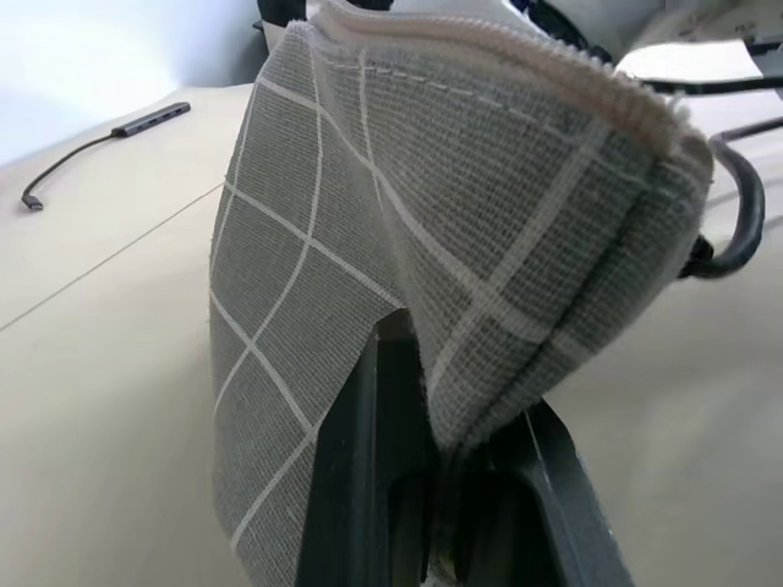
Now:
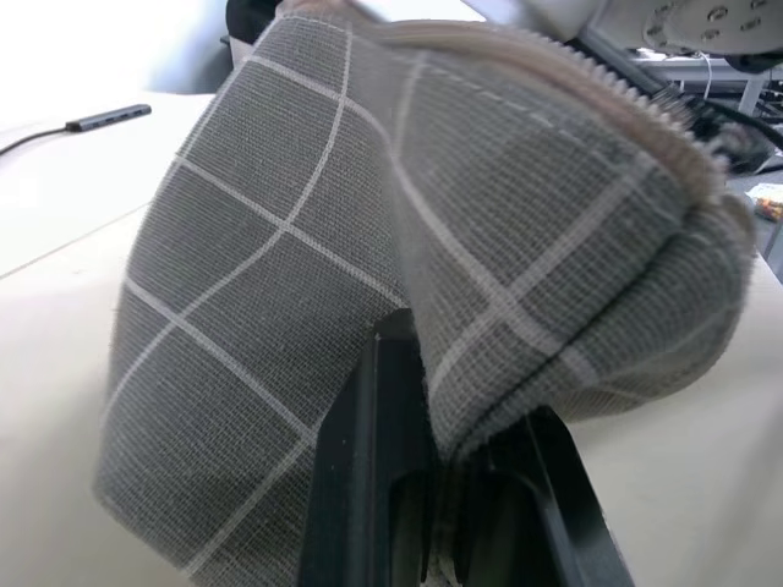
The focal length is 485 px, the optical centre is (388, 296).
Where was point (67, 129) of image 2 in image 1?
[114, 135]
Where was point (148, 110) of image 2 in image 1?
[188, 108]
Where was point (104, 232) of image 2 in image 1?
[152, 242]
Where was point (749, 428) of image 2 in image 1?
out of view
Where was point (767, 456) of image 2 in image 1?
out of view
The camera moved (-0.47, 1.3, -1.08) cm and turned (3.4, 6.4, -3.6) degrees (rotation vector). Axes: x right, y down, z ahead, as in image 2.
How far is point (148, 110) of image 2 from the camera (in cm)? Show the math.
Same point in image 1: (188, 108)
Lens distortion: small
Without the rotation = (188, 108) rotated by (-3.4, -6.4, 3.6) degrees = (139, 117)
Disparity in x = 139 - 148 = -9 px, too small to triangulate
Depth ≈ 63.9 cm
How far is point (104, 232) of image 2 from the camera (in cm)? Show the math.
Same point in image 1: (152, 242)
Lens distortion: small
Without the rotation = (152, 242) rotated by (-3.4, -6.4, 3.6) degrees = (86, 251)
Disparity in y = 251 - 232 = 19 px
Pixels from centre = 251 - 296 = -45 px
Depth = (focal length × move down - pixels from centre × move ahead) / disparity = (485 × 1.3 - (-45) × (-1.08)) / 19 = (630.5 - 48.6) / 19 = 581.9 / 19 = 30.6 cm
